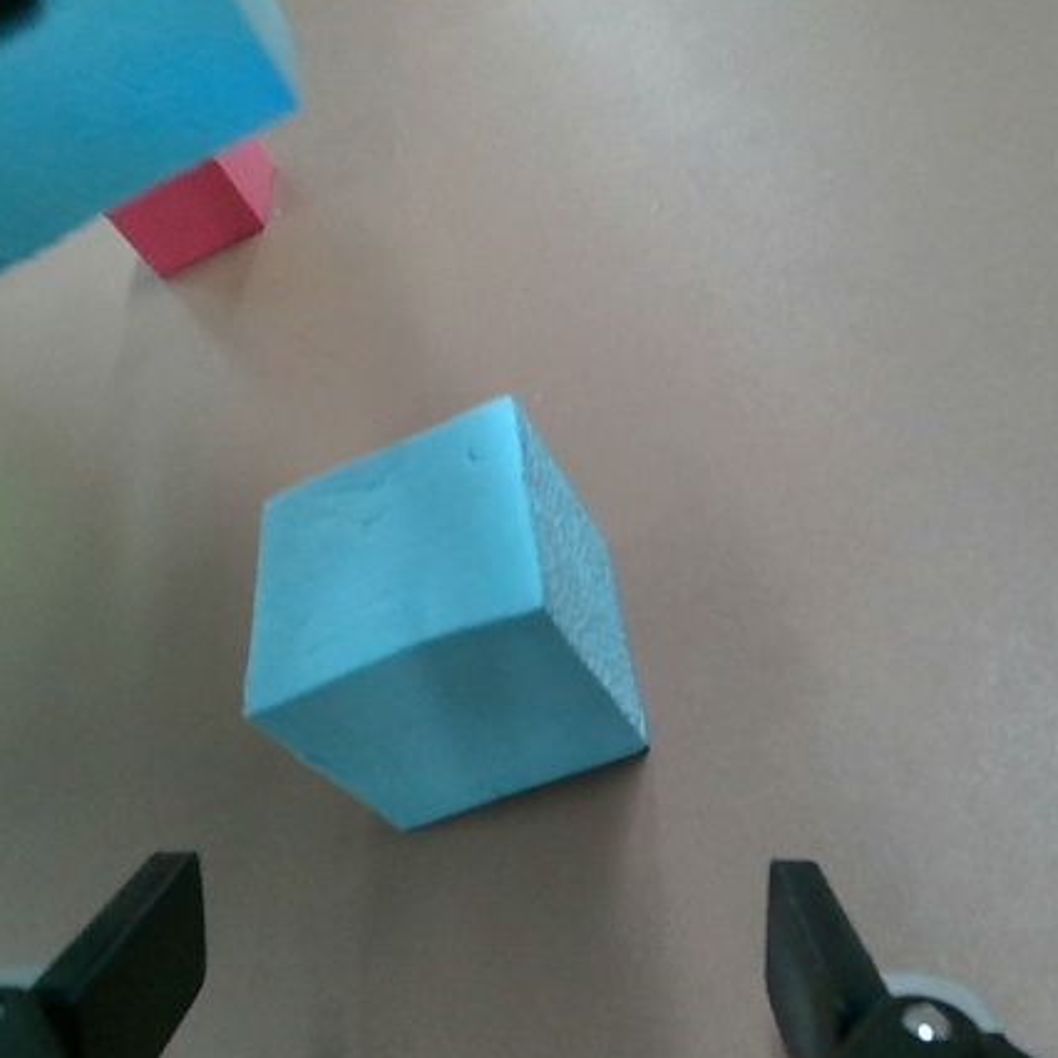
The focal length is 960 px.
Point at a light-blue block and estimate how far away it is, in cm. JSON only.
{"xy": [438, 661], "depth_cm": 17.7}
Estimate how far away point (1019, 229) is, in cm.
25.7
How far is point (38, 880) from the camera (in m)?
0.26
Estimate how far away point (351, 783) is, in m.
0.20
